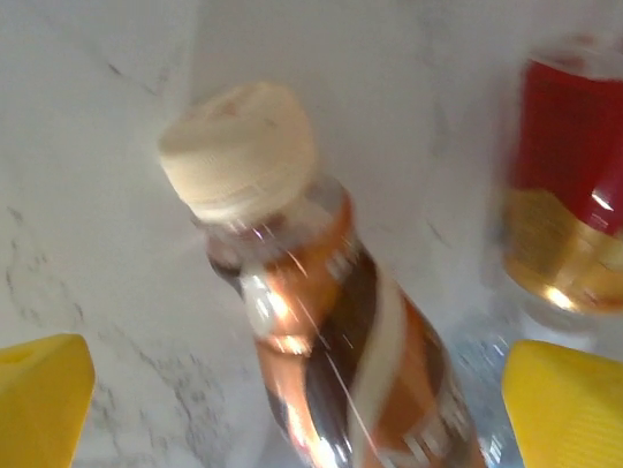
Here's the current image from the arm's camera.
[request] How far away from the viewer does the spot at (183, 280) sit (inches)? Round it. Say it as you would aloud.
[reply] Five inches
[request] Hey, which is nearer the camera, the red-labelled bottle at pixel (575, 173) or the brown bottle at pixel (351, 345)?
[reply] The brown bottle
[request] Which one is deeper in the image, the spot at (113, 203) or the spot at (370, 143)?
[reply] The spot at (370, 143)
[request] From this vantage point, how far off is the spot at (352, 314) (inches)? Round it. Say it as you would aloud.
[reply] Four inches
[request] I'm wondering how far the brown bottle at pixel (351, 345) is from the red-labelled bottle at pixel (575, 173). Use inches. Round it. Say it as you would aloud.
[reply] Four inches
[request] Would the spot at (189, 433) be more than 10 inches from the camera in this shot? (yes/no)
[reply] No
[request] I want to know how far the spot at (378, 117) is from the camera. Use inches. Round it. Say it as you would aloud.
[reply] Five inches
